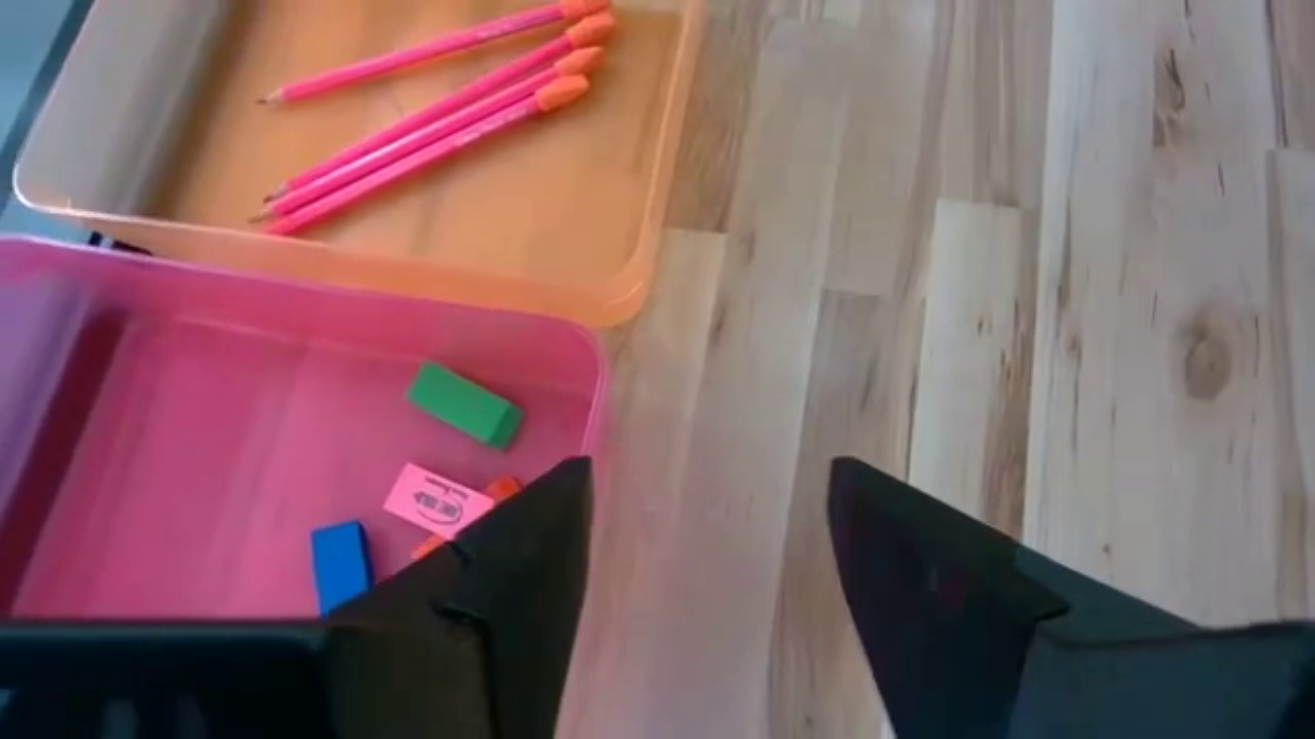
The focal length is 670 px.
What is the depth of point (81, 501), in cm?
29.0
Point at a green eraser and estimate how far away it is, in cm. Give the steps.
Position in the image: (444, 393)
Edges: (415, 378), (514, 432)
Span in pixels = √((514 − 415)² + (432 − 378)²) = 113 px
Real span ≈ 4.9 cm
Depth = focal length × real span / span in pixels = 670 × 4.9 / 113 = 29.1 cm
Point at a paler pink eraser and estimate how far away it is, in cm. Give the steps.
Position in the image: (432, 501)
Edges: (429, 528), (449, 481)
Span in pixels = √((449 − 429)² + (528 − 481)²) = 51 px
Real span ≈ 2.0 cm
Depth = focal length × real span / span in pixels = 670 × 2.0 / 51 = 26.3 cm
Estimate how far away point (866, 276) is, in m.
0.28
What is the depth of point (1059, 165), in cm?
28.8
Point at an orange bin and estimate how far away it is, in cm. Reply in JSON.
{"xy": [518, 228], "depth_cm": 30.4}
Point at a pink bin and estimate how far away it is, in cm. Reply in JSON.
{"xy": [212, 428], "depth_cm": 29.4}
